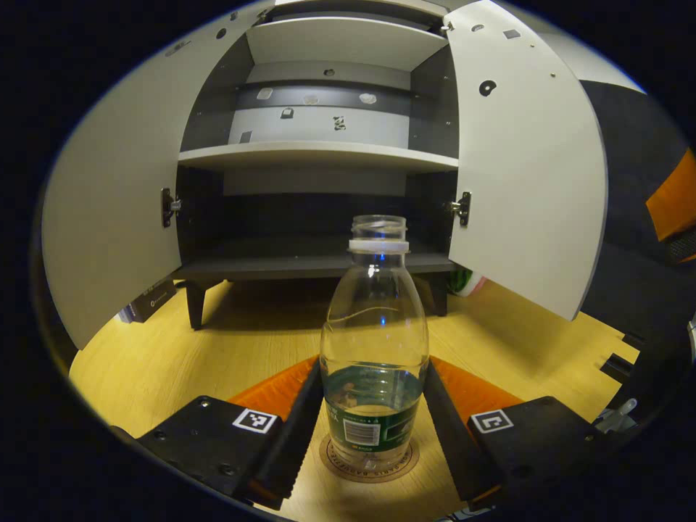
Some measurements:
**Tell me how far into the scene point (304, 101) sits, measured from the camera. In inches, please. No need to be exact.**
Approximately 19 inches.

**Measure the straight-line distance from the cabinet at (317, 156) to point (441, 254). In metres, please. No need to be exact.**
Close to 0.30 metres.

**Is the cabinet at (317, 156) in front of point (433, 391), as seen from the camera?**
No

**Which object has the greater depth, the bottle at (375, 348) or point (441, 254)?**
Point (441, 254) is further away.

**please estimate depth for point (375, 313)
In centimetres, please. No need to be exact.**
It's about 10 centimetres away.

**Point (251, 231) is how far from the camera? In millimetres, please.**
Maybe 534 millimetres.

